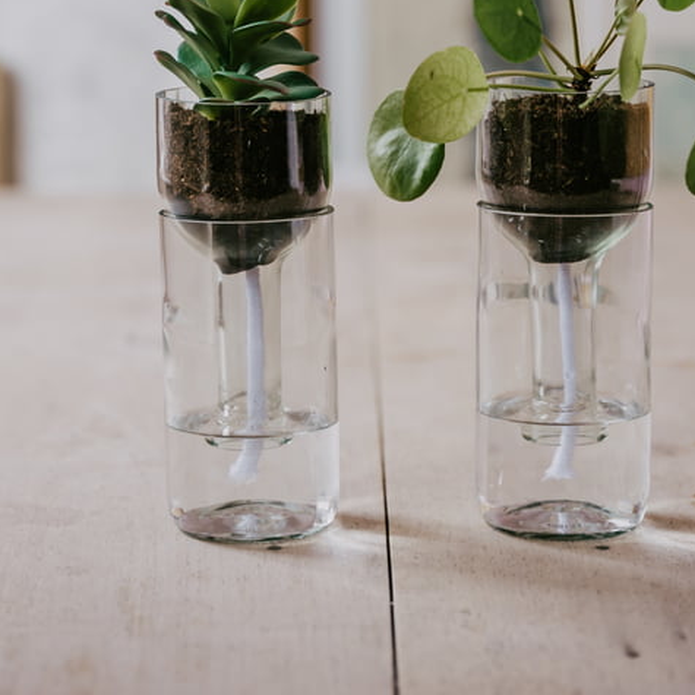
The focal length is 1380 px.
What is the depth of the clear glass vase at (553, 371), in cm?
62.8
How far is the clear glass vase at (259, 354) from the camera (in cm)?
63.0
